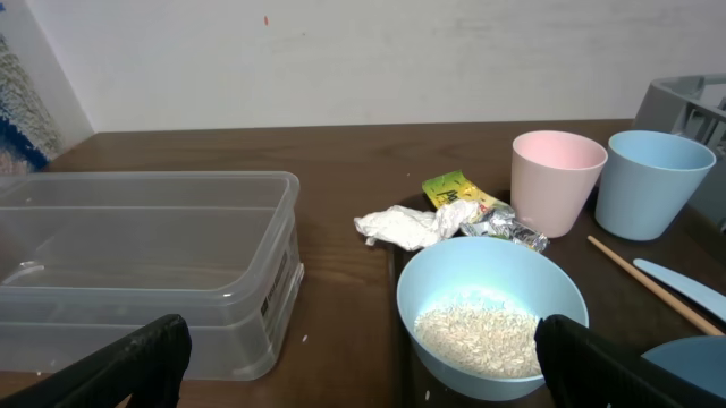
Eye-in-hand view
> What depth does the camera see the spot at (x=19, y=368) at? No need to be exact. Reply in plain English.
In camera coordinates, the spot at (x=19, y=368) has a depth of 0.27 m.
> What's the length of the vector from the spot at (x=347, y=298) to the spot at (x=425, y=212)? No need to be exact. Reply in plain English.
The straight-line distance between the spot at (x=347, y=298) and the spot at (x=425, y=212) is 0.12 m.
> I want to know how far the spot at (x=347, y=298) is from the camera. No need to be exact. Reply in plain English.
The camera's distance to the spot at (x=347, y=298) comes out to 0.31 m.
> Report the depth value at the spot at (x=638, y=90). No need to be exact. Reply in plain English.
Relative to the camera, the spot at (x=638, y=90) sits at a depth of 0.55 m.
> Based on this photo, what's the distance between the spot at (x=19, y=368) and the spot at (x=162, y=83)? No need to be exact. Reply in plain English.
Measured point to point, the spot at (x=19, y=368) and the spot at (x=162, y=83) are 0.48 m apart.
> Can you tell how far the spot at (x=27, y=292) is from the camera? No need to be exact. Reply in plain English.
The distance from the camera to the spot at (x=27, y=292) is 0.21 m.
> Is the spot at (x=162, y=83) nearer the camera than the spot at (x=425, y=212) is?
no
